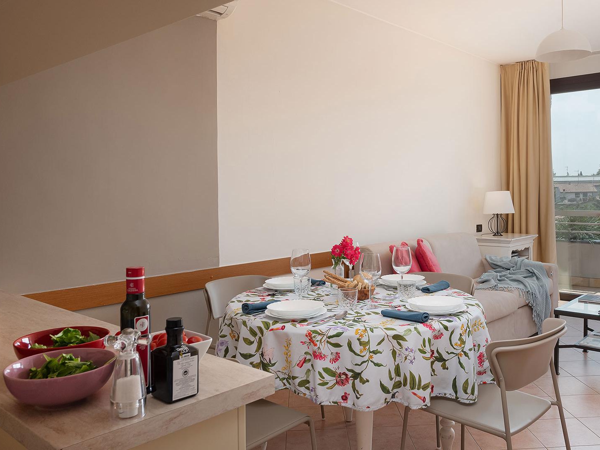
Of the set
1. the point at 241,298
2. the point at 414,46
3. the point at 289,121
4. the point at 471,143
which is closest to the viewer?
the point at 241,298

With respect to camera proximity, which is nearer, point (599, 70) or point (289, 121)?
point (289, 121)

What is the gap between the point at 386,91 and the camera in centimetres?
432

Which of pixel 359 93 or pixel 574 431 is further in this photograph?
pixel 359 93

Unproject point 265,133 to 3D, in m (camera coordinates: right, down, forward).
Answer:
(-0.23, -0.62, 3.41)

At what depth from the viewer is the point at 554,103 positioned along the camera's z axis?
5.81m

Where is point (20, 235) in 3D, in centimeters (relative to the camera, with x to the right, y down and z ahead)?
(-127, 5, 237)

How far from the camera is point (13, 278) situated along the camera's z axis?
2354mm

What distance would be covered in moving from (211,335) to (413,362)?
5.10 feet

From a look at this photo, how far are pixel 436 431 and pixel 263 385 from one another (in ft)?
5.84

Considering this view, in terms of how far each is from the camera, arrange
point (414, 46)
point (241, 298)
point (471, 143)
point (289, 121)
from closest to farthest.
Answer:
1. point (241, 298)
2. point (289, 121)
3. point (414, 46)
4. point (471, 143)

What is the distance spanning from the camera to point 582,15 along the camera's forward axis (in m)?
4.17

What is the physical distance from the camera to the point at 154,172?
284 centimetres

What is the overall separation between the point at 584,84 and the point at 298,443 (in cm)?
521

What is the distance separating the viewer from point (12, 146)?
7.66 ft

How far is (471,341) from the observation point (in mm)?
1993

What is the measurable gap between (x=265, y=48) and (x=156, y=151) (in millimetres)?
1109

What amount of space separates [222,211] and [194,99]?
2.27 ft

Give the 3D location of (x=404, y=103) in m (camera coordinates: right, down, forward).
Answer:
(0.97, -1.12, 4.53)

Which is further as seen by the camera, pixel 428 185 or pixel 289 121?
pixel 428 185

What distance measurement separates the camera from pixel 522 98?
5.73 m

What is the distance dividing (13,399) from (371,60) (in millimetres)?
3800

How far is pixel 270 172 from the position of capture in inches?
136
